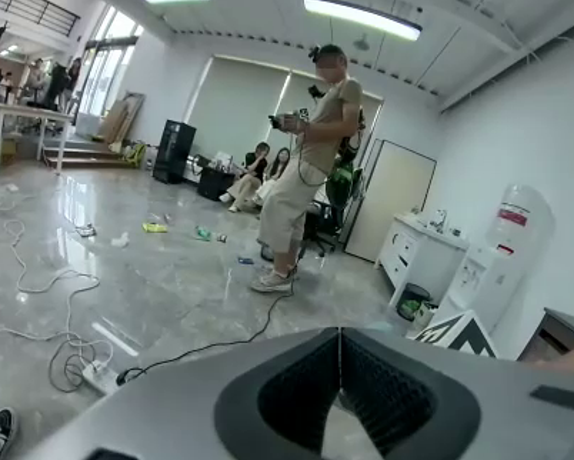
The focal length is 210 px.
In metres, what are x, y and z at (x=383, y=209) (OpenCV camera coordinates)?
(1.428, -0.312, 2.996)

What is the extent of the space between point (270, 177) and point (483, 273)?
3273mm

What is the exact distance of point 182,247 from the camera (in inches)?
75.04

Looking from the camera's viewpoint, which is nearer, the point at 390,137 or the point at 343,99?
the point at 343,99

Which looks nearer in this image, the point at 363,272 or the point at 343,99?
the point at 343,99

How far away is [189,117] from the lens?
4087 mm

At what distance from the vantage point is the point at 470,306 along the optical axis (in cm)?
98.8

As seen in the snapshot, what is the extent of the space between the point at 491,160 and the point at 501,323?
1608 mm

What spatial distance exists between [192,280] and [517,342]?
2.152 meters

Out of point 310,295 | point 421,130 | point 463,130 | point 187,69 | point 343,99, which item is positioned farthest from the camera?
point 187,69

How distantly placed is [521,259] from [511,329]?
0.462 m

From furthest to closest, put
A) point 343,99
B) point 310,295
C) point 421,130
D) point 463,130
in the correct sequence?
point 421,130 > point 463,130 > point 310,295 > point 343,99

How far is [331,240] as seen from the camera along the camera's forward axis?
3474 mm

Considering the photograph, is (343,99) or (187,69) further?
(187,69)

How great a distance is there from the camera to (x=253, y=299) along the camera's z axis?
151.1cm

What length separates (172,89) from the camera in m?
3.986

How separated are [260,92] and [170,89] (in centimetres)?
200.6

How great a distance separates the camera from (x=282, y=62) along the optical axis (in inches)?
134.81

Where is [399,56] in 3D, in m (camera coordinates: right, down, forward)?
(1.475, -2.548, 2.305)

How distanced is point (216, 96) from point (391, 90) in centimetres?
333.9

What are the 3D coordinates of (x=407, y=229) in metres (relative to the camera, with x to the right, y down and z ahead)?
(1.290, -0.002, 2.086)

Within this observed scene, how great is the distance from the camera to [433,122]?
2901mm

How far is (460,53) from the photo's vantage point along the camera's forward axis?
5.235 ft
